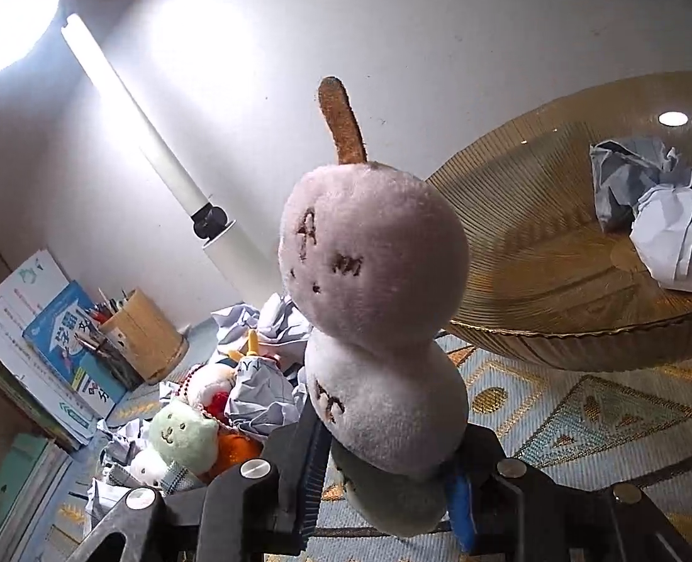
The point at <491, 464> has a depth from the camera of 2.9 in.
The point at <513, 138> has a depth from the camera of 10.3 in.
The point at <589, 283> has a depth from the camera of 7.3 in.
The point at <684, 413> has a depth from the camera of 3.9 in.
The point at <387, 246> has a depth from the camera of 2.6 in.
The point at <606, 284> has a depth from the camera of 7.0 in.
